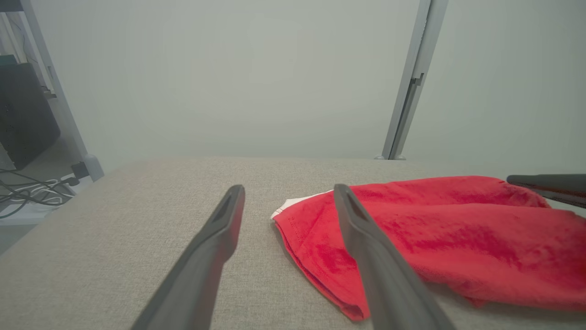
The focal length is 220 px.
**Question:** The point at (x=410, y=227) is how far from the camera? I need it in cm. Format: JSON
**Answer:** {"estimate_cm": 22.2}

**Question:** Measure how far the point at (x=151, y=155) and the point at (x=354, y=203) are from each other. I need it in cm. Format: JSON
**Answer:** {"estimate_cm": 78.0}

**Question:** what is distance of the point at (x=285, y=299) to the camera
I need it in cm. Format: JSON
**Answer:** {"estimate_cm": 18.9}

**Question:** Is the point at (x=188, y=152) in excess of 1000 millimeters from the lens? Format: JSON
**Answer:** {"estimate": false}

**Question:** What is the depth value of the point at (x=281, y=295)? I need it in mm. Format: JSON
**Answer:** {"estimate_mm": 192}

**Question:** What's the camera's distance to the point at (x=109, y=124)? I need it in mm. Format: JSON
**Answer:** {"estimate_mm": 653}

